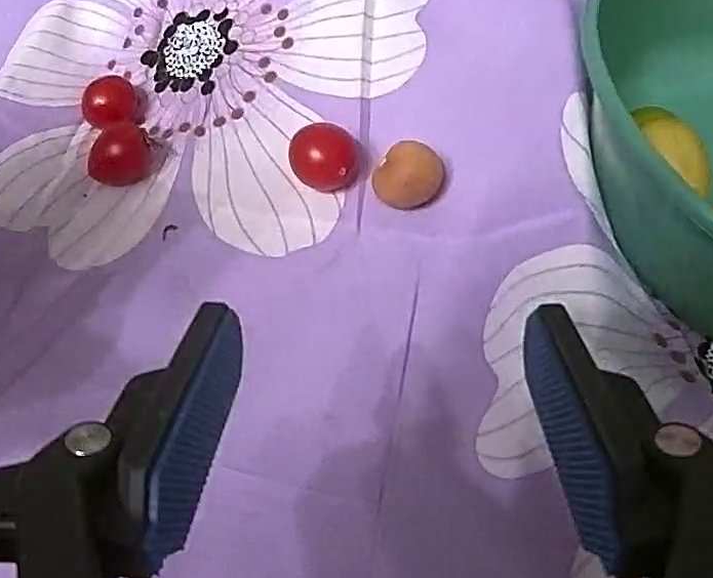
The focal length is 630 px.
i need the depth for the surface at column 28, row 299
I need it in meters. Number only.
0.234
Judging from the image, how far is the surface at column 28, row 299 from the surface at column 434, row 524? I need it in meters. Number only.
0.177
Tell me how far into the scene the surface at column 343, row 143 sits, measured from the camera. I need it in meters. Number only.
0.245
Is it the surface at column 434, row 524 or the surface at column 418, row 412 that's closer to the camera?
surface at column 434, row 524
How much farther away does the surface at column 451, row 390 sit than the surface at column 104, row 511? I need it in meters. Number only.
0.126
